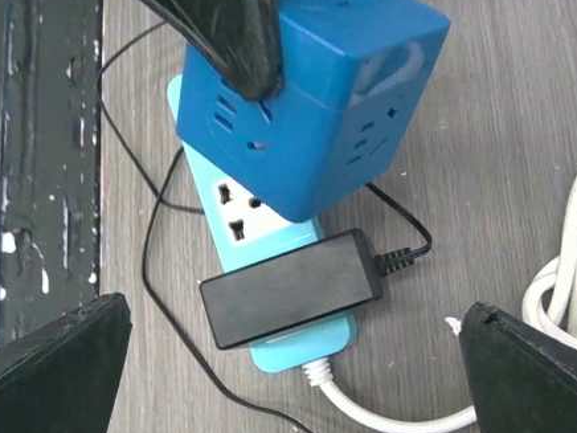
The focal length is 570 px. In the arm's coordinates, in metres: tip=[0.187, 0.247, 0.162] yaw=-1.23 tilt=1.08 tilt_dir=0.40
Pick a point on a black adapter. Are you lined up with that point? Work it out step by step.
Black adapter: at (297, 289)
Where the gripper would land if lowered straight down: (318, 331)
Error right in the picture ≈ -0.007 m
Error up in the picture ≈ 0.015 m
Picture right, in the arm's axes = (cos(yaw), sin(yaw)) = (cos(-1.23), sin(-1.23)) = (0.334, -0.942)
Picture up, in the arm's axes = (-sin(yaw), cos(yaw)) = (0.942, 0.334)
Move = error right × picture right + error up × picture up = -0.007 × (0.334, -0.942) + 0.015 × (0.942, 0.334) = (0.012, 0.012) m
Target = tip + move = (0.187, 0.247) + (0.012, 0.012) = (0.199, 0.259) m
Distance to move = √(0.012² + 0.012²) = 0.017 m
Lined up (within 0.02 m)? 0.017 < 0.02, so yes
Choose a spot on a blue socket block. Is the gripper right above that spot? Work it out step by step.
Blue socket block: at (301, 144)
Where the gripper would land if lowered straight down: (318, 331)
Error right in the picture ≈ 0.002 m
Error up in the picture ≈ 0.048 m
Picture right, in the arm's axes = (cos(yaw), sin(yaw)) = (cos(-1.23), sin(-1.23)) = (0.334, -0.942)
Picture up, in the arm's axes = (-sin(yaw), cos(yaw)) = (0.942, 0.334)
Move = error right × picture right + error up × picture up = 0.002 × (0.334, -0.942) + 0.048 × (0.942, 0.334) = (0.046, 0.014) m
Target = tip + move = (0.187, 0.247) + (0.046, 0.014) = (0.233, 0.261) m
Distance to move = √(0.046² + 0.014²) = 0.048 m
Lined up (within 0.02 m)? 0.048 ≥ 0.02, so no
